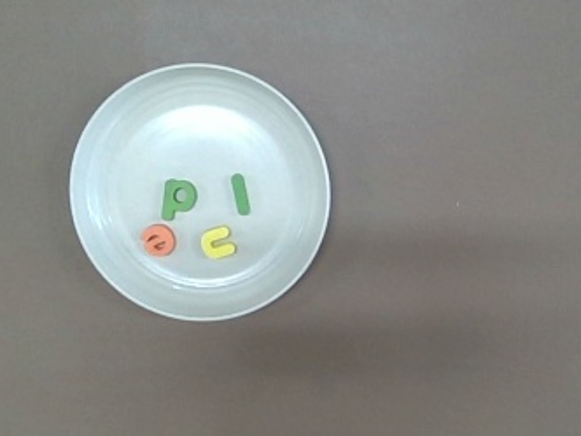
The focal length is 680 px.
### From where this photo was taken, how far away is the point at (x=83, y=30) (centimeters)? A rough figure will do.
53 cm

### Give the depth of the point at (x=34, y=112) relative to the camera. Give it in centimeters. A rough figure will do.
54 cm

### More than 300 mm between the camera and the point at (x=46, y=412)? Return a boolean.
true

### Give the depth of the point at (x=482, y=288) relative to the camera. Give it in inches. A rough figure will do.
22 in

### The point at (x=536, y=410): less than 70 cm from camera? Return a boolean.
true

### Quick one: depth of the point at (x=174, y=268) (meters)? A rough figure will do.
0.55 m

